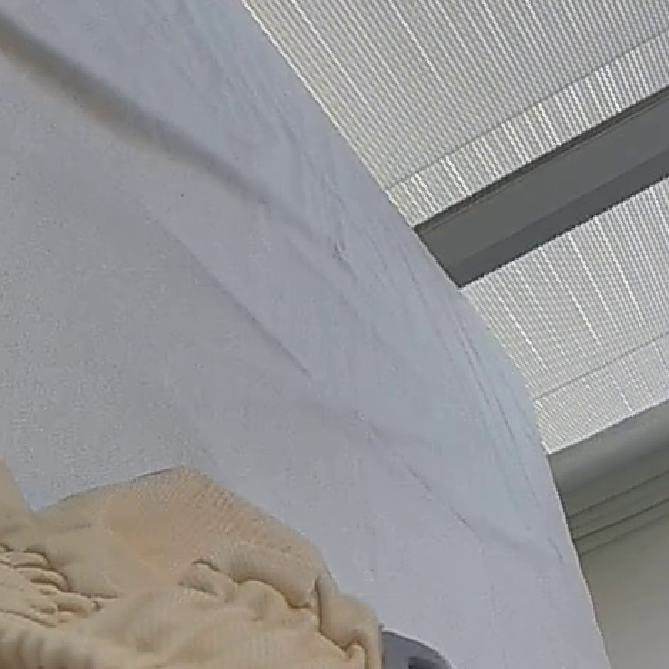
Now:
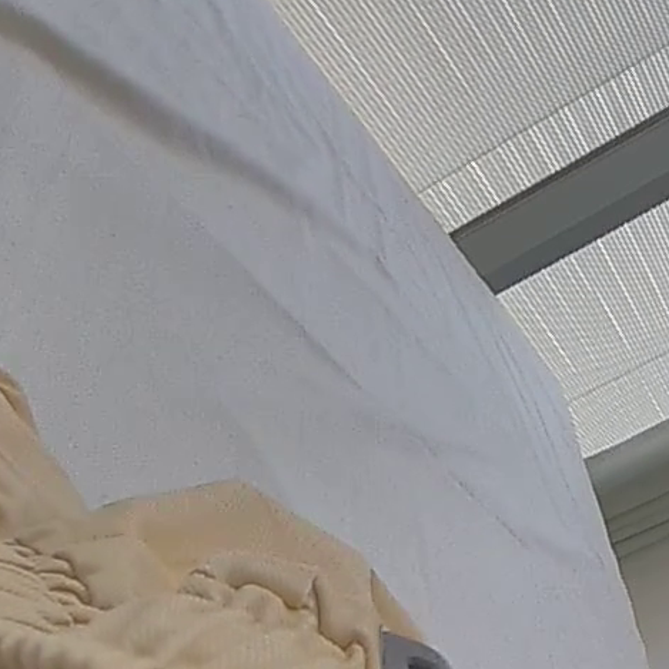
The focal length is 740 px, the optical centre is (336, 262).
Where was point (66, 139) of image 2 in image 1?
[15, 124]
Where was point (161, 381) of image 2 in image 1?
[102, 367]
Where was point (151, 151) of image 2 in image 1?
[104, 138]
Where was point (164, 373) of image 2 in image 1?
[106, 359]
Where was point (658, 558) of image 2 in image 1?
[615, 555]
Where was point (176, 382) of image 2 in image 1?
[117, 369]
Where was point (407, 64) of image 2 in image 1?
[377, 56]
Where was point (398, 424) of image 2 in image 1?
[351, 415]
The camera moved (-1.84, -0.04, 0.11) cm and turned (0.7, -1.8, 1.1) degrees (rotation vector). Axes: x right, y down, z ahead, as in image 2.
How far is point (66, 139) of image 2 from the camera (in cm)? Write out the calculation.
In image 1: (15, 124)
Lens distortion: too large to triangulate
Depth by eye ≈ 41.2 cm
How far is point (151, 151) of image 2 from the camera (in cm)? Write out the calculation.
In image 1: (104, 138)
Lens distortion: too large to triangulate
Depth by eye ≈ 49.9 cm
